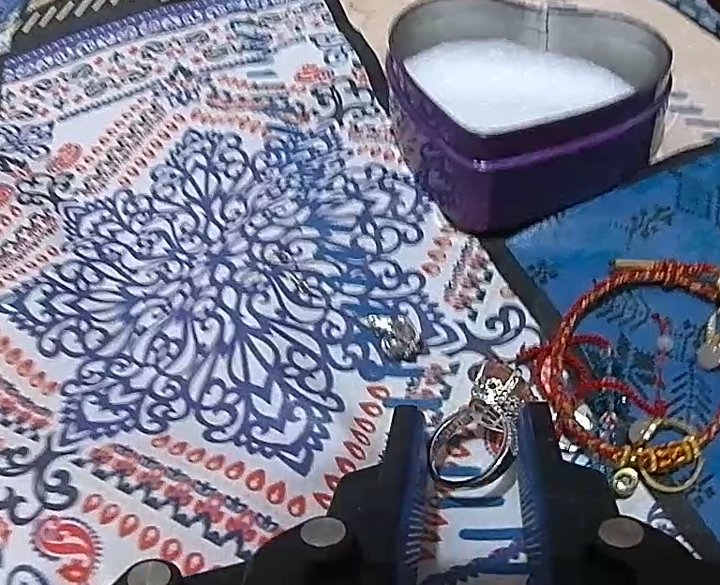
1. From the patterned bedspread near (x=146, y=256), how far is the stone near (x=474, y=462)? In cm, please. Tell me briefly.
Best guess: 11.8 centimetres.
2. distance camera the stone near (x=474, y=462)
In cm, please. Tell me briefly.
Maybe 13.0 centimetres.
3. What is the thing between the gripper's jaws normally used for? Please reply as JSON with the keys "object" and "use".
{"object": "ring", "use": "worn on a finger as jewellery"}
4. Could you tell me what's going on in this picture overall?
A black gripper is positioned around a silver-coloured ring with a large stone, above a brightly patterned cloth. Red and orange cord jewellery lies on a blue section to the right, and an open purple container with a soft white lining sits at the back.
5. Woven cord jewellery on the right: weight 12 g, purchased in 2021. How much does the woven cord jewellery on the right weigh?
It weighs 12 g.
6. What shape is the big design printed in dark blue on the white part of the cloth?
A pointed, star-like flower
